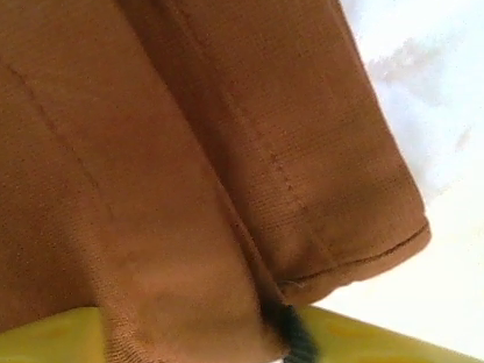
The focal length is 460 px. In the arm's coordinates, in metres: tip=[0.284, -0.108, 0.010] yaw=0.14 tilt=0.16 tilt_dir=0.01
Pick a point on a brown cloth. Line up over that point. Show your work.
Brown cloth: at (98, 97)
Spot straight below the gripper: (196, 327)
Error right in the picture ≈ -0.015 m
Error up in the picture ≈ 0.050 m
Picture right, in the arm's axes = (cos(yaw), sin(yaw)) = (cos(0.14), sin(0.14)) = (0.990, 0.140)
Picture up, in the arm's axes = (-sin(yaw), cos(yaw)) = (-0.140, 0.990)
Move = error right × picture right + error up × picture up = -0.015 × (0.990, 0.140) + 0.050 × (-0.140, 0.990) = (-0.022, 0.047) m
Target = tip + move = (0.284, -0.108) + (-0.022, 0.047) = (0.262, -0.061) m
Length of the move = √((-0.022)² + 0.047²) = 0.052 m
Lined up to begin with (within 0.02 m)? 0.052 ≥ 0.02, so no
